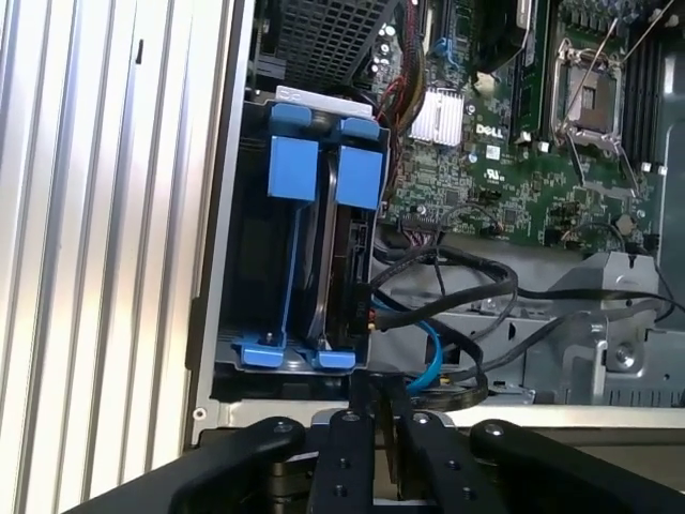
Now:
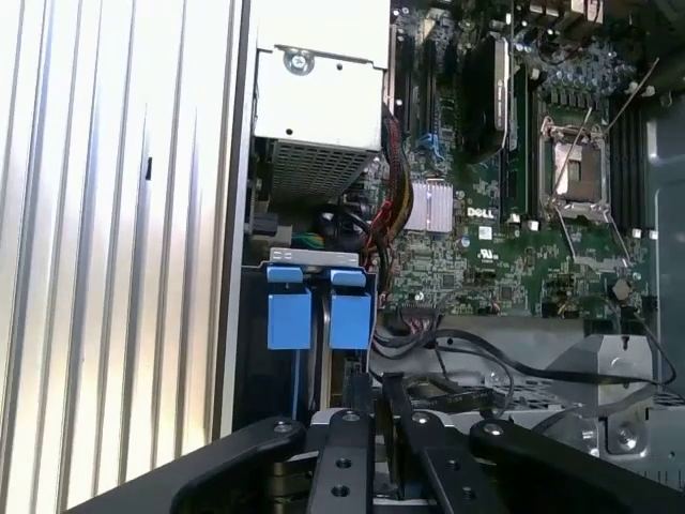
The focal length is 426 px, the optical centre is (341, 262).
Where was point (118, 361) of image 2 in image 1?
[99, 251]
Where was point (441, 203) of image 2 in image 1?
[451, 115]
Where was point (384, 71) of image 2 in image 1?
out of view
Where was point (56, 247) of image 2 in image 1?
[34, 122]
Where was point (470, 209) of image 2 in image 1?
[479, 126]
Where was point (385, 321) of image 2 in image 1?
[384, 235]
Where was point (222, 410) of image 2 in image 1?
[215, 246]
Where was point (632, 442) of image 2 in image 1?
[629, 361]
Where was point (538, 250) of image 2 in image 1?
[545, 176]
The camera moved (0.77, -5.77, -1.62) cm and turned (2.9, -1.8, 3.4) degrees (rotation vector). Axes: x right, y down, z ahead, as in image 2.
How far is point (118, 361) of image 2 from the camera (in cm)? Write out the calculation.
In image 1: (99, 251)
Lens distortion: small
Without the rotation = (99, 251) rotated by (-2.9, 1.8, -3.4) degrees = (117, 286)
Shift in y = 286 − 361 = -75 px
Pixels from centre = 286 − 262 = 24 px
Depth = (focal length × move down − pixels from centre × move ahead) ÷ shift = (426 × (-5.77) − 24 × (-1.62)) ÷ (-75) = (-2458.02 − (-38.88)) ÷ (-75) = -2419.14 ÷ (-75) = 32.3 cm
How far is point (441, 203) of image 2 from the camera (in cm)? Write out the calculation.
In image 1: (451, 115)
Lens distortion: small
Without the rotation = (451, 115) rotated by (-2.9, 1.8, -3.4) degrees = (455, 131)
Shift in y = 131 − 203 = -72 px
Pixels from centre = 131 − 262 = -131 px
Depth = (focal length × move down − pixels from centre × move ahead) ÷ shift = (426 × (-5.77) − (-131) × (-1.62)) ÷ (-72) = (-2458.02 − 212.22) ÷ (-72) = -2670.24 ÷ (-72) = 37.1 cm
